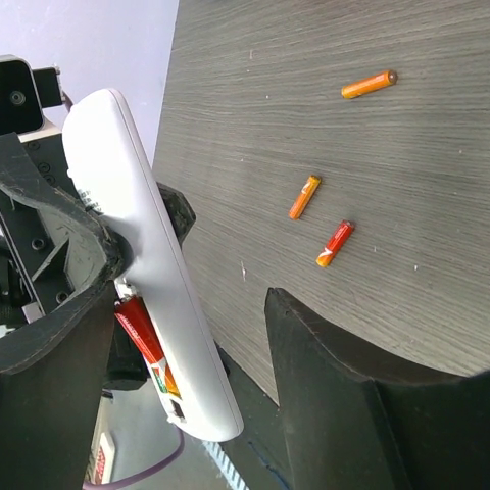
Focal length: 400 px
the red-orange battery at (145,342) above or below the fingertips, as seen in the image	Below
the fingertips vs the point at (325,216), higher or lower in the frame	Lower
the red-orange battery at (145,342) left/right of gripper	Left
